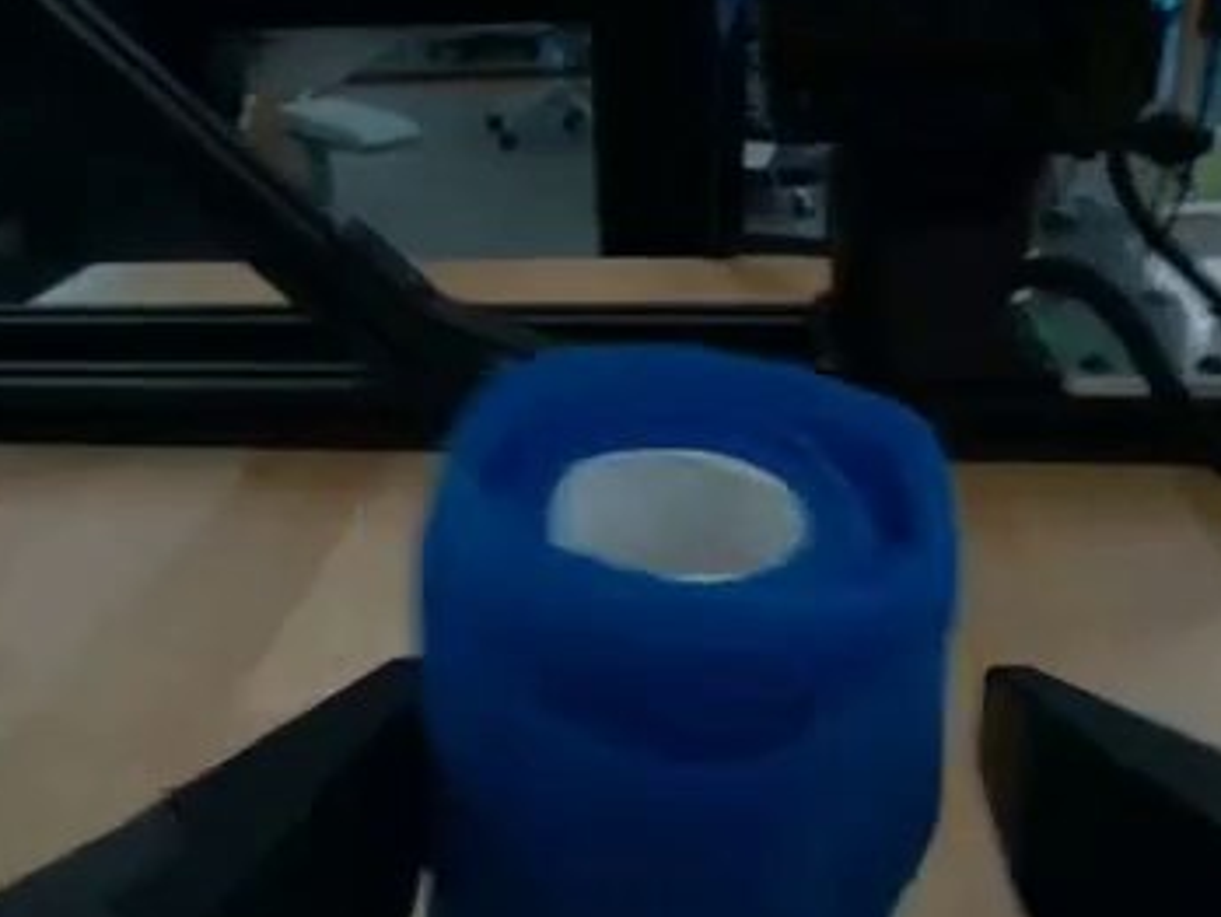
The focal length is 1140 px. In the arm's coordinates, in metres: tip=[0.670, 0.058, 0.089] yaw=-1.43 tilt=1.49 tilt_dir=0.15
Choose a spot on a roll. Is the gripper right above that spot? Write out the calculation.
Roll: pixel (694, 761)
Going straight down, the gripper lands at: (711, 698)
Offset right in the picture ~ -0.004 m
Offset up in the picture ~ -0.025 m
Picture right, in the arm's axes = (cos(yaw), sin(yaw)) = (cos(-1.43), sin(-1.43)) = (0.140, -0.990)
Picture up, in the arm's axes = (-sin(yaw), cos(yaw)) = (0.990, 0.140)
Move = offset right * picture right + offset up * picture up = -0.004 * (0.140, -0.990) + (-0.025) * (0.990, 0.140) = (-0.025, 0.000) m
New position = tip + move = (0.670, 0.058) + (-0.025, 0.000) = (0.645, 0.058) m
Length of the move = sqrt((-0.025)**2 + 0.000**2) = 0.025 m
Lined up (within 0.02 m)? 0.025 >= 0.02, so no
